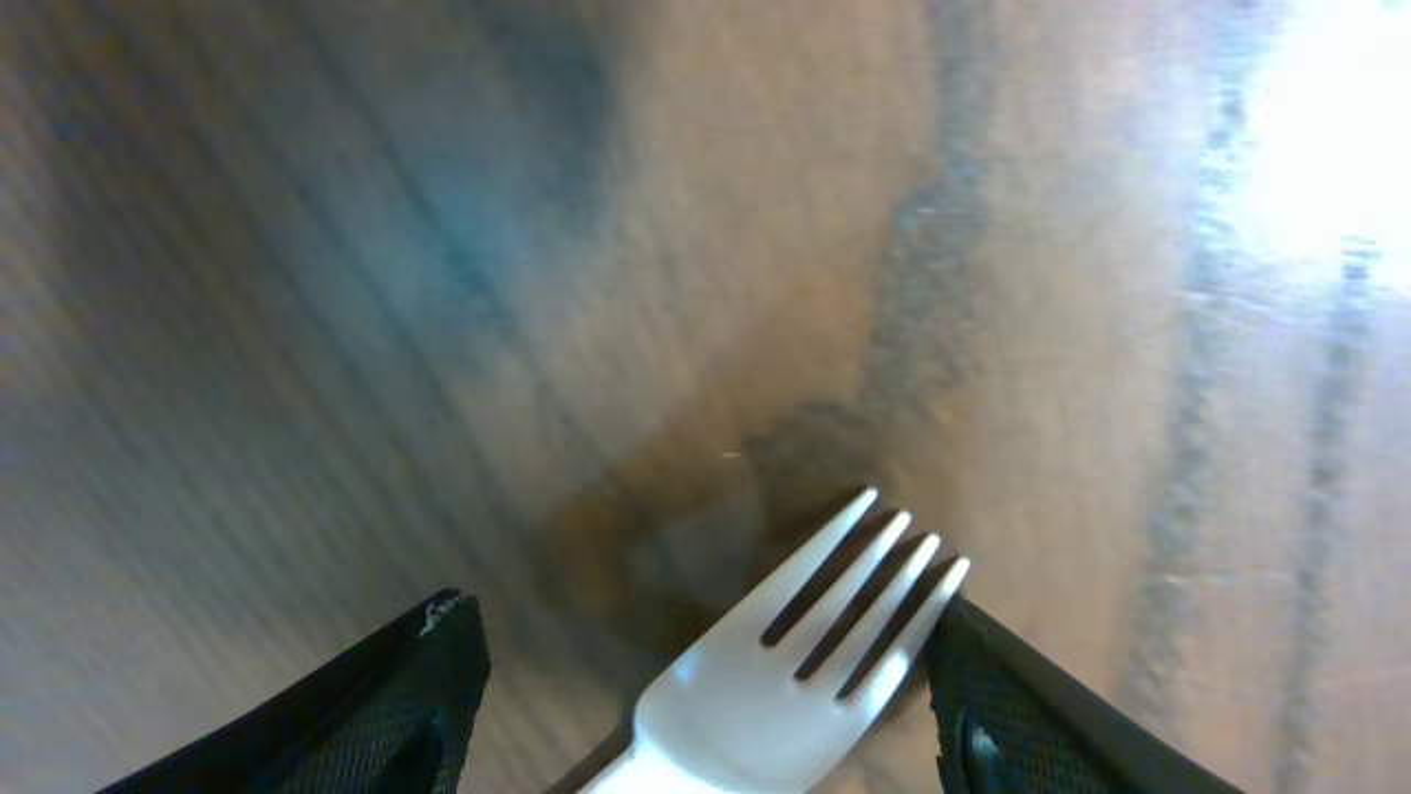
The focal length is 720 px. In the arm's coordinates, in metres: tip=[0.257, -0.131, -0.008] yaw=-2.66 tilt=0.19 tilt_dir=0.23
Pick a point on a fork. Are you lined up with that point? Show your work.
Fork: pixel (796, 660)
Spot straight below the gripper: (697, 656)
Error right in the image ≈ 0.013 m
Error up in the image ≈ 0.001 m
Image right, in the arm's axes = (cos(yaw), sin(yaw)) = (cos(-2.66), sin(-2.66)) = (-0.886, -0.463)
Image up, in the arm's axes = (-sin(yaw), cos(yaw)) = (0.463, -0.886)
Move = error right × image right + error up × image up = 0.013 × (-0.886, -0.463) + 0.001 × (0.463, -0.886) = (-0.011, -0.007) m
Goal = tip + move = (0.257, -0.131) + (-0.011, -0.007) = (0.246, -0.138) m
Length of the move = √((-0.011)² + (-0.007)²) = 0.013 m
Lined up (within 0.02 m)? 0.013 < 0.02, so yes
